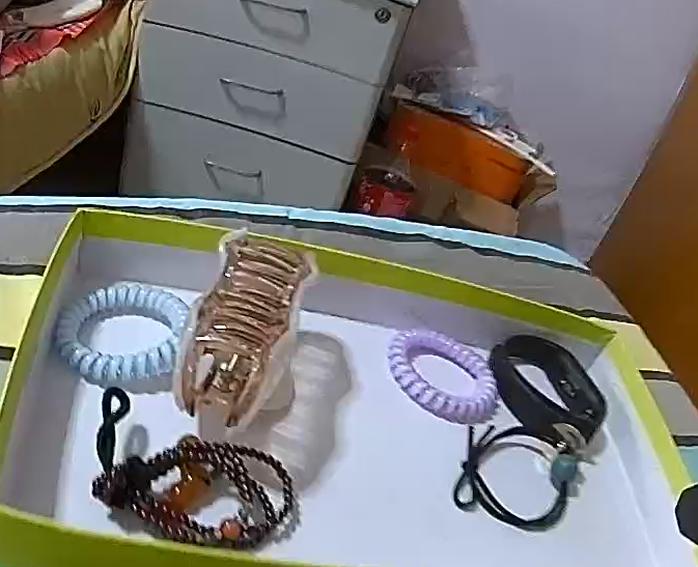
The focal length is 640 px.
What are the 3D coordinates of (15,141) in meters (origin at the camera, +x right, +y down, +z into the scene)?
(-0.412, -0.201, 0.728)

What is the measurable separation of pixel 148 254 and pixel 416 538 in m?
0.160

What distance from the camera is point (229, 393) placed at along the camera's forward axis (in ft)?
0.617

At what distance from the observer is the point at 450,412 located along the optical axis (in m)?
0.267

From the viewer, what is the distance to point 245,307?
20.6 cm

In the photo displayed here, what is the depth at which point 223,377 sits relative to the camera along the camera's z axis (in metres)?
0.188

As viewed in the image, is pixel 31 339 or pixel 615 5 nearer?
pixel 31 339

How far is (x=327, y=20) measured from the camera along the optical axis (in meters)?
0.902

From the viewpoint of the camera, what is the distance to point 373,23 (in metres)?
0.897

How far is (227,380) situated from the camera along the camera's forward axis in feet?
0.617

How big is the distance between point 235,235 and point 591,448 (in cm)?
19.8

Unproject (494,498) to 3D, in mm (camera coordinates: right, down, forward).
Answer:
(59, 80, 234)

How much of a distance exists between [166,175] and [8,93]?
0.388 m

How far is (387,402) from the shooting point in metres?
0.264

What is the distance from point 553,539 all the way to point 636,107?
4.409 ft

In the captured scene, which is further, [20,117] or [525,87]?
[525,87]

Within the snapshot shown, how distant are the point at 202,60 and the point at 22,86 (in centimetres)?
30.6

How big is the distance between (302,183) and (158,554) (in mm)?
944

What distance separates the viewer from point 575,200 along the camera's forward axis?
147.6 cm

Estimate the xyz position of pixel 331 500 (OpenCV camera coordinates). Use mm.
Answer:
(-5, 75, 213)

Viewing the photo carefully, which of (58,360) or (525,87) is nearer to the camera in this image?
(58,360)

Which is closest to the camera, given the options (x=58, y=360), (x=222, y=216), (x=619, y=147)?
(x=58, y=360)

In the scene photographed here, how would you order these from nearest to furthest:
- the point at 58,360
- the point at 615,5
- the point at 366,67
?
the point at 58,360
the point at 366,67
the point at 615,5
